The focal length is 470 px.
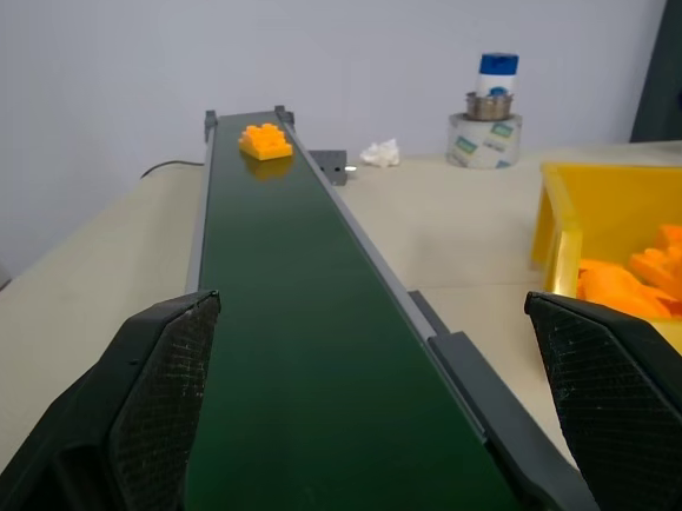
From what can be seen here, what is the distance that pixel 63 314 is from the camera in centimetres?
33.0

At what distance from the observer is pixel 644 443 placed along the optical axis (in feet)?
0.220

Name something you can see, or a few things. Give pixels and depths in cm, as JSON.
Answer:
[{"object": "block", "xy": [265, 139], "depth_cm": 44.6}]

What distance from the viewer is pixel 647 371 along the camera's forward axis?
0.068 meters

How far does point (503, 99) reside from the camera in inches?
23.00

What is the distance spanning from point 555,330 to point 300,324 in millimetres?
106

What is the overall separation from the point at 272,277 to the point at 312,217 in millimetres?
77

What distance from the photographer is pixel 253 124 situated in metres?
0.596

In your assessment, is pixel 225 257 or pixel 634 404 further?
pixel 225 257

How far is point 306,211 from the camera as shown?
293 mm

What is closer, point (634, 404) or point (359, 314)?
point (634, 404)

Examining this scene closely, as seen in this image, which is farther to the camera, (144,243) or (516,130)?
(516,130)

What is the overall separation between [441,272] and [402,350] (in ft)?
0.701

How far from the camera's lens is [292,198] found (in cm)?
32.0

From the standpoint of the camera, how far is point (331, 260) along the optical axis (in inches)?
9.05

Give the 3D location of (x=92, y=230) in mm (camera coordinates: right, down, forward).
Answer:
(-258, -26, 478)

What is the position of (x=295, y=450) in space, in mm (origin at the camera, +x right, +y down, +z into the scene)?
(-12, 52, 122)

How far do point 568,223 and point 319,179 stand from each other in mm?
178
